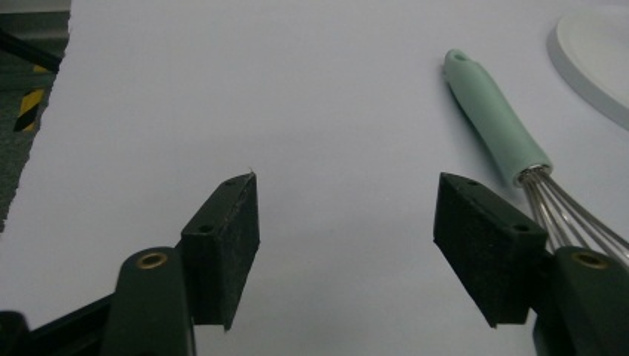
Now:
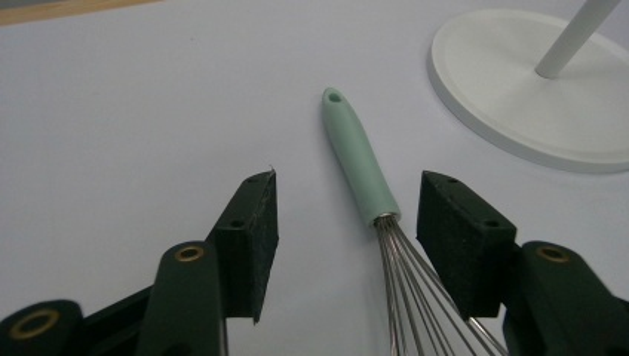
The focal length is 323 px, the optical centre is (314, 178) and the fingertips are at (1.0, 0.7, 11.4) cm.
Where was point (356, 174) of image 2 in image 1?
[494, 126]
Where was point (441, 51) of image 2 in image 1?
[566, 33]
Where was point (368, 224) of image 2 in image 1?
[512, 177]
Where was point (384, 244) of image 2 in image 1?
[535, 197]
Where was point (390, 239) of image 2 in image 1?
[542, 192]
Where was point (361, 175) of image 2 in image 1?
[500, 128]
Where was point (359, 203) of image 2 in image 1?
[496, 157]
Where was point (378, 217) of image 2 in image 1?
[527, 169]
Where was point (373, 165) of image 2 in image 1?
[513, 119]
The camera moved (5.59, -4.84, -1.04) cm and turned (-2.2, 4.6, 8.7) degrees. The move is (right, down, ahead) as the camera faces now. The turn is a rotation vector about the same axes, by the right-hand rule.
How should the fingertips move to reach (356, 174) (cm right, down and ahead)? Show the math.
Same point in image 1: (494, 126)
Lens distortion: small
Without the rotation = (494, 126) rotated by (2.2, -4.6, -8.7) degrees = (452, 92)
Disparity in x = 452 − 356 = 96 px
Pixels from centre = 452 − 314 = 138 px
Depth = (focal length × move right − pixels from centre × move ahead) / disparity = (323 × 5.59 − 138 × (-1.04)) / 96 = (1805.57 − (-143.52)) / 96 = 1949.09 / 96 = 20.3 cm
Right of the camera = (x − centre x) × depth / focal length = (356 − 314) × 20.3 / 323 = 2.6 cm
Down from the camera = (y − centre y) × depth / focal length = (174 − 178) × 20.3 / 323 = -0.3 cm
From the fingertips = (right, down, depth) − fingertips = (2.6, -0.3, 20.3) − (1.0, 0.7, 11.4) = (1.6, -1.0, 8.9) cm
Between the fingers? no
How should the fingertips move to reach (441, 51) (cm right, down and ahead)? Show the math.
Same point in image 1: (566, 33)
Lens distortion: small
Without the rotation = (566, 33) rotated by (2.2, -4.6, -8.7) degrees = (507, -7)
Disparity in x = 507 − 441 = 66 px
Pixels from centre = 507 − 314 = 193 px
Depth = (focal length × move right − pixels from centre × move ahead) / disparity = (323 × 5.59 − 193 × (-1.04)) / 66 = (1805.57 − (-200.72)) / 66 = 2006.29 / 66 = 30.4 cm
Right of the camera = (x − centre x) × depth / focal length = (441 − 314) × 30.4 / 323 = 12.0 cm
Down from the camera = (y − centre y) × depth / focal length = (51 − 178) × 30.4 / 323 = -12.0 cm
From the fingertips = (right, down, depth) − fingertips = (12.0, -12.0, 30.4) − (1.0, 0.7, 11.4) = (11.0, -12.7, 19.0) cm
Between the fingers? no
